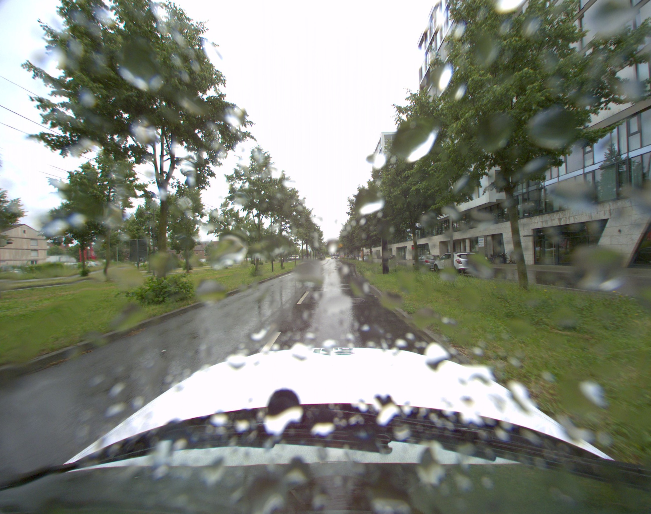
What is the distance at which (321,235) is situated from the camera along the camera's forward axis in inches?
2625

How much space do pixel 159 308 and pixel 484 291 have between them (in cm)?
923

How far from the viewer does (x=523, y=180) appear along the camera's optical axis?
7.88m

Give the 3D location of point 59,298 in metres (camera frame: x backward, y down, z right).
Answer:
(-9.27, 1.63, -10.31)

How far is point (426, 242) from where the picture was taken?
49.5m

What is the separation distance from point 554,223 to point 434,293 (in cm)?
2073

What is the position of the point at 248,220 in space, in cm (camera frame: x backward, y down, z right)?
(-4893, -692, -1646)

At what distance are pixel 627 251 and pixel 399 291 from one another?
1833 cm

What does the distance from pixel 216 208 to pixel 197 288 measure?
1291 inches

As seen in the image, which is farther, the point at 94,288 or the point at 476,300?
the point at 94,288

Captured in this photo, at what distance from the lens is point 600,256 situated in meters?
17.5

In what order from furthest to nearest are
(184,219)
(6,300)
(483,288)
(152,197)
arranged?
(184,219) > (6,300) > (152,197) > (483,288)

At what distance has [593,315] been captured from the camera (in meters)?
4.06

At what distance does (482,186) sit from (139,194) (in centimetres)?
1229

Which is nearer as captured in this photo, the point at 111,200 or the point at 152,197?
the point at 152,197

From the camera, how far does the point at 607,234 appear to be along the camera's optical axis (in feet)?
55.7

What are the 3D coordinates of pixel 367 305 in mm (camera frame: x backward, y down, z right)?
(-7290, 1471, 1104)

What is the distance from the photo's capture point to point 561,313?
439 centimetres

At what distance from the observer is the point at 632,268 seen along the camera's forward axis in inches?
604

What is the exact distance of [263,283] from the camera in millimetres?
13912

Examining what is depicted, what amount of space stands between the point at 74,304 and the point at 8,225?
71.4 feet

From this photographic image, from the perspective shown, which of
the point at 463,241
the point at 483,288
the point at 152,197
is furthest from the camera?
the point at 463,241
